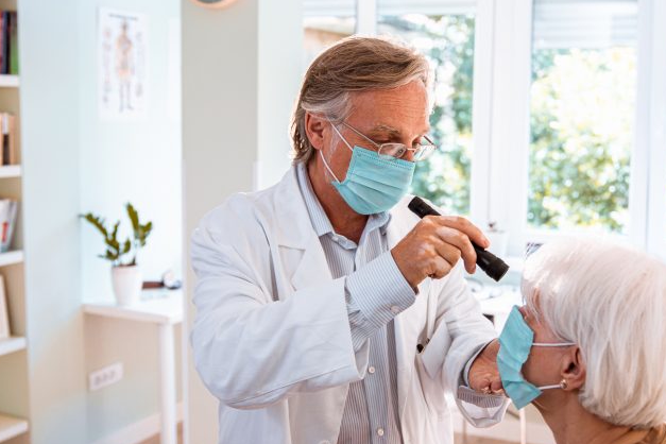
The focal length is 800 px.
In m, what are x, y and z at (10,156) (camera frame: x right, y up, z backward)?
(-1.28, 0.26, -3.29)

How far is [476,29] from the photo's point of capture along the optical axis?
395 cm

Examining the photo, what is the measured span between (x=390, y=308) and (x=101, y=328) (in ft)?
9.29

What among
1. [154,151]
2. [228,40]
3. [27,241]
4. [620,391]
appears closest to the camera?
[620,391]

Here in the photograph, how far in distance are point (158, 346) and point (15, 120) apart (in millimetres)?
1191

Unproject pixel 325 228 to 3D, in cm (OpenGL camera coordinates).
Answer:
(-1, -1, -156)

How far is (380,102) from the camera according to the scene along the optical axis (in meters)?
1.46

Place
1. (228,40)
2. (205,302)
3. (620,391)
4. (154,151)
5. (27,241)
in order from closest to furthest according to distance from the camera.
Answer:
(620,391) < (205,302) < (228,40) < (27,241) < (154,151)

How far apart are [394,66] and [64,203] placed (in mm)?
2418

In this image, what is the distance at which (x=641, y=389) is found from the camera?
3.64 ft

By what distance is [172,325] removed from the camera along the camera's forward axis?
11.4 ft

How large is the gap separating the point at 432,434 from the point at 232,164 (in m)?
1.52

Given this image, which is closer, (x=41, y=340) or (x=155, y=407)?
(x=41, y=340)

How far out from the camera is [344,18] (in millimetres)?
4322

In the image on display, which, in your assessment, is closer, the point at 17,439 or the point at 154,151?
the point at 17,439

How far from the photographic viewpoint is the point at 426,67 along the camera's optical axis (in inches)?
58.6

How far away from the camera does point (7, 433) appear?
10.9 feet

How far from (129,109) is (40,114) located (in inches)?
23.4

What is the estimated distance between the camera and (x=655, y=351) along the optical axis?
43.3 inches

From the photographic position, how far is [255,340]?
129 cm

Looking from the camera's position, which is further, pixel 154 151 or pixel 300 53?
pixel 154 151

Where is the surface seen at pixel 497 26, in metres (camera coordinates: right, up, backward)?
(0.82, 0.98, -3.91)

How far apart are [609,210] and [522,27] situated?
1.01m
